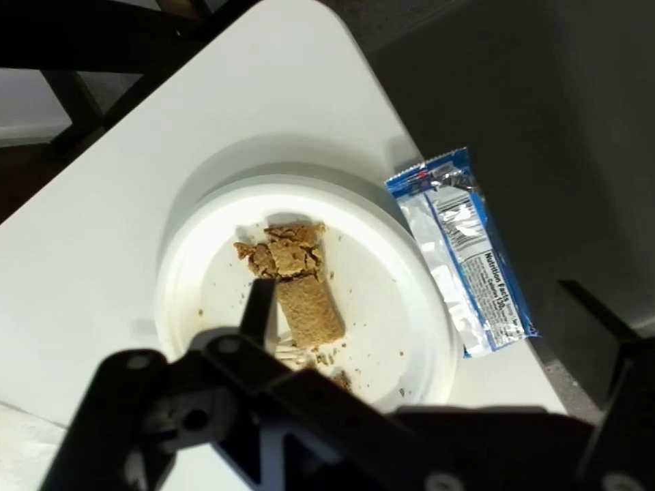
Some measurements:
Input: Between the surface at 327,100 and the plastic pack at 468,262, what's the distance? Give it in centimetres.
Output: Approximately 13.2 centimetres.
Input: Camera distance of the surface at 376,157? Give it in centimetres.
Output: 31.4 centimetres.
Input: Could you estimate how far the plastic pack at 468,262 is from the camera? Give it in centimetres.
Output: Approximately 27.6 centimetres.
Input: From the surface at 359,467, how far is the surface at 374,198? Give it in centimetres.
Output: ~25.3 centimetres
Input: Along the viewing direction, how far away is the surface at 621,359? Give it in centimetres.
Output: The camera is 12.5 centimetres from the surface at 621,359.
Input: Let me know the depth of the surface at 374,198. Give it in centimetres.
Output: Somewhere near 31.7 centimetres.
